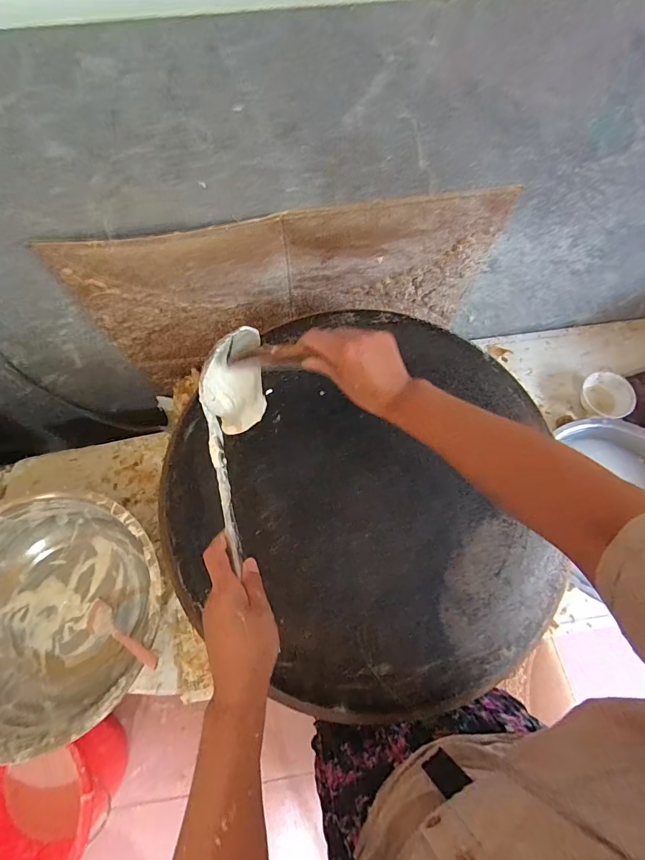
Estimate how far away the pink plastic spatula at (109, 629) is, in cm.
68.7
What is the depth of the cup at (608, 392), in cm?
91.2
